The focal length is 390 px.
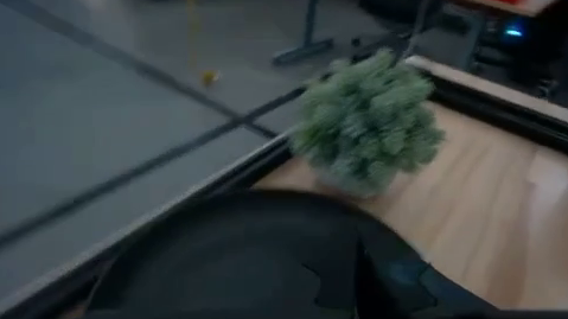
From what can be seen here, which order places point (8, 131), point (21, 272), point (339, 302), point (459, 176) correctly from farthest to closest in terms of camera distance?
point (8, 131) > point (21, 272) > point (459, 176) > point (339, 302)

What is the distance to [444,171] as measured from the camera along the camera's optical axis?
1.497ft

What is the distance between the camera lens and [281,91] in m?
2.270

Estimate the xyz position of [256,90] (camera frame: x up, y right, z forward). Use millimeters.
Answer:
(392, -148, 2240)

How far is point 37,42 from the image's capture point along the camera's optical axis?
2.412 metres

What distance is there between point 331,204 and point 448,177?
0.183 m

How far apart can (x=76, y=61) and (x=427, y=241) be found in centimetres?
240.8

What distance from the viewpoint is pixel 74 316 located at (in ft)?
0.871

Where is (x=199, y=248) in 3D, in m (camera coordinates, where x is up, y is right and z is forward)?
(-0.072, -0.067, 0.316)

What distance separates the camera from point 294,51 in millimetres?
2710

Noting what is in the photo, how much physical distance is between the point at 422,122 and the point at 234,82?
80.98 inches

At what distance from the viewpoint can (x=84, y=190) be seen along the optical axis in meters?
1.502

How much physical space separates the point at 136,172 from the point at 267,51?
4.740ft

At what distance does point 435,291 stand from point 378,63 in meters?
0.295

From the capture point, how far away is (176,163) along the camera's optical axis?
167.5 centimetres

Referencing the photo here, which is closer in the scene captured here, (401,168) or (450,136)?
(401,168)

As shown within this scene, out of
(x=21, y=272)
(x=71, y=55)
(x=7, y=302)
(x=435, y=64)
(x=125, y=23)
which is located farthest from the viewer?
(x=125, y=23)

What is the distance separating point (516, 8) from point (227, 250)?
2.068 metres

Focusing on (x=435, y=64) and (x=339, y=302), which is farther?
(x=435, y=64)

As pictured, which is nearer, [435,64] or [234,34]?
[435,64]

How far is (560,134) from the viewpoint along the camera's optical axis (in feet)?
1.805

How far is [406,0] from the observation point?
3095 millimetres

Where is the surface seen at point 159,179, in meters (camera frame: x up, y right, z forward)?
(-0.082, -0.490, 1.585)
